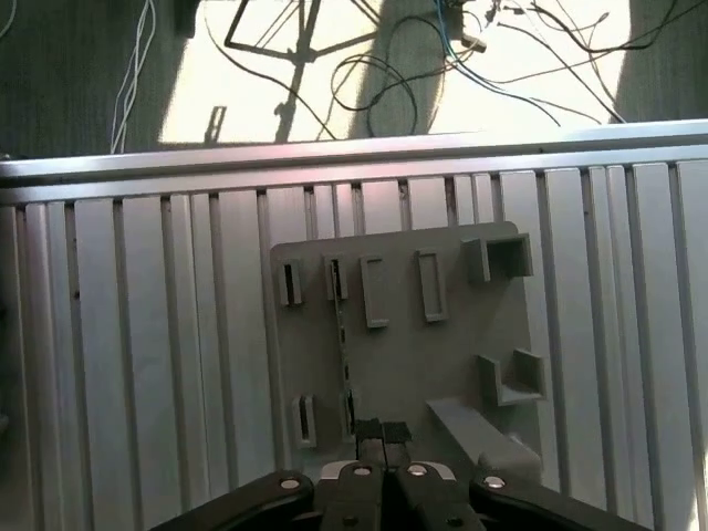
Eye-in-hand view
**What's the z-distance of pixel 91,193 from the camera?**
about 360 mm

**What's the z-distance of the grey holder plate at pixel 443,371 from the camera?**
about 359 mm

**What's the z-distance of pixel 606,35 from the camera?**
about 1249 mm

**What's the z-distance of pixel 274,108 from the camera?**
about 1207 mm

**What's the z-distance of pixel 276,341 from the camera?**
about 363 mm

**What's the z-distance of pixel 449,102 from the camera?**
about 1226 mm

